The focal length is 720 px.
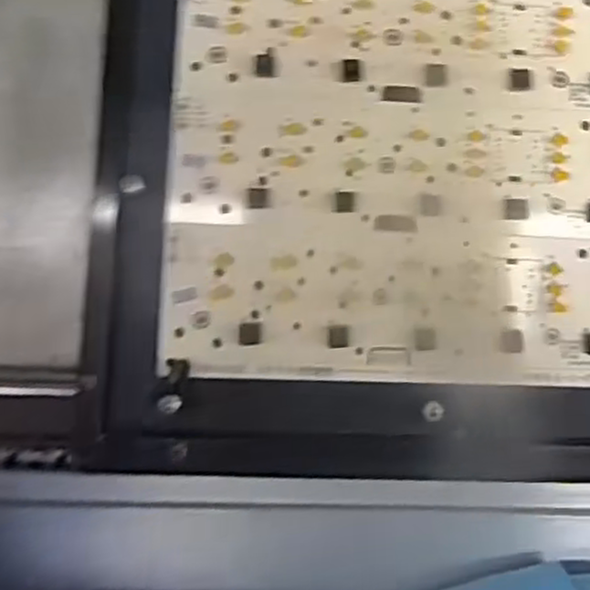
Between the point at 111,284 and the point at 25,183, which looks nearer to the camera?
the point at 111,284

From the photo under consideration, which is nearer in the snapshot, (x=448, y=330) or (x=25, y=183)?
(x=448, y=330)

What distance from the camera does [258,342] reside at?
0.976ft

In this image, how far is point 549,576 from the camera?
262 mm

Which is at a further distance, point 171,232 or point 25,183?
point 25,183

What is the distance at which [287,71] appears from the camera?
285mm

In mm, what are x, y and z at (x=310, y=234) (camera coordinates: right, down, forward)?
(7, -25, 291)

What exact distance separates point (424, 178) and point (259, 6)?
9.7 centimetres

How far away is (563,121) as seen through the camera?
27.2 cm

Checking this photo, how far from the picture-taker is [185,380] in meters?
0.30

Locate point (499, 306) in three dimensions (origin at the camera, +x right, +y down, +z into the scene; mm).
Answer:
(82, 4, 285)

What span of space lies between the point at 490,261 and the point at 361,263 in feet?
0.17

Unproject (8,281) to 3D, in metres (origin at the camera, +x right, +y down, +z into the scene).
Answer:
(-0.147, -0.011, 0.419)

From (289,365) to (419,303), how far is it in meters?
0.06

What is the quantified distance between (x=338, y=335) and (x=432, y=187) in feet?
0.23

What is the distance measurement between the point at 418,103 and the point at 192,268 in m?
0.11

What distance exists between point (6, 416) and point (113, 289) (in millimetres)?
177

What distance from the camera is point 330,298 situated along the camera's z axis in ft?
0.96

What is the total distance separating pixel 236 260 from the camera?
0.974 feet

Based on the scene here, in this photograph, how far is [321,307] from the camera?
29.5cm

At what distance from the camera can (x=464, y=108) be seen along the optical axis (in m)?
0.28
